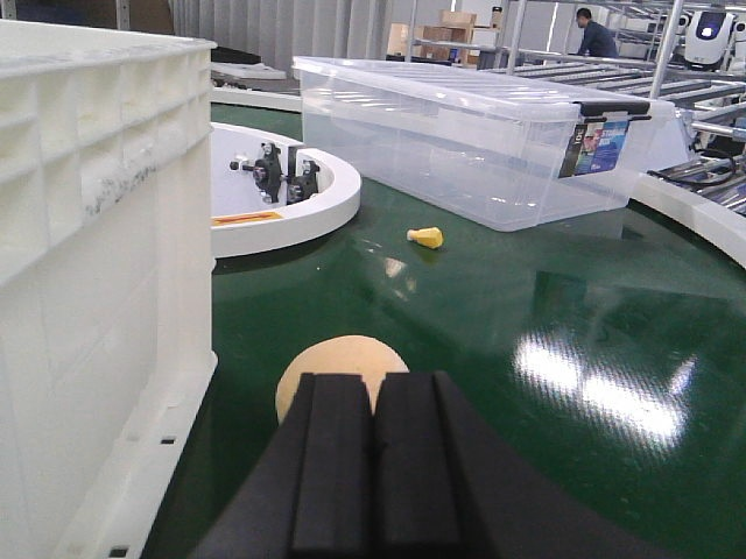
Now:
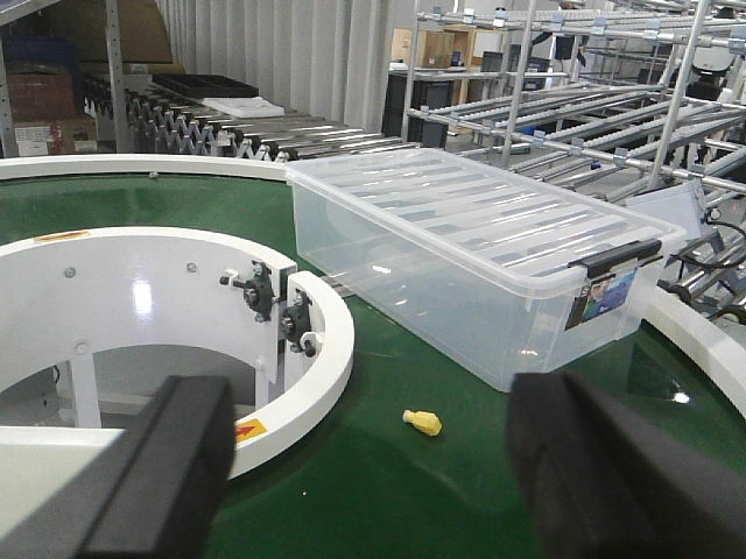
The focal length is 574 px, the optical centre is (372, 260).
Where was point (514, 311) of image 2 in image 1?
[510, 141]
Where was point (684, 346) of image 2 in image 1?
[671, 213]
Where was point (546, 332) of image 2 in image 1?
[541, 169]
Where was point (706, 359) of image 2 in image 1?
[690, 214]
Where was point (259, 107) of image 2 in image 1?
[261, 70]
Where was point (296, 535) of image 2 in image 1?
[312, 289]
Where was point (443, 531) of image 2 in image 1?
[446, 295]
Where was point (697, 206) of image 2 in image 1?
[685, 133]
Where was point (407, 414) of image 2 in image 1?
[410, 232]
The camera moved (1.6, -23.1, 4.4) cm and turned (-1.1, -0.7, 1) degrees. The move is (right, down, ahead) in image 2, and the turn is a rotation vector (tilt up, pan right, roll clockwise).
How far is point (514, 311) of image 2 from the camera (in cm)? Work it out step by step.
In image 1: (510, 141)
Lens distortion: small
Corrected for the turn = (510, 141) rotated by (1.1, 0.7, -1) degrees = (516, 127)
Disparity in y = 127 - 311 = -184 px
Pixels from centre = 127 - 260 = -133 px
Depth = (focal length * move down - pixels from centre * move ahead) / disparity = (574 * (-23.1) - (-133) * 4.4) / (-184) = (-13259.4 - (-585.2)) / (-184) = -12674.2 / (-184) = 68.9 cm
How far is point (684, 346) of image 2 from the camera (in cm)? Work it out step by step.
In image 1: (671, 213)
Lens distortion: small
Corrected for the turn = (671, 213) rotated by (1.1, 0.7, -1) degrees = (680, 196)
Disparity in y = 196 - 346 = -150 px
Pixels from centre = 196 - 260 = -64 px
Depth = (focal length * move down - pixels from centre * move ahead) / disparity = (574 * (-23.1) - (-64) * 4.4) / (-150) = (-13259.4 - (-281.6)) / (-150) = -12977.8 / (-150) = 86.5 cm
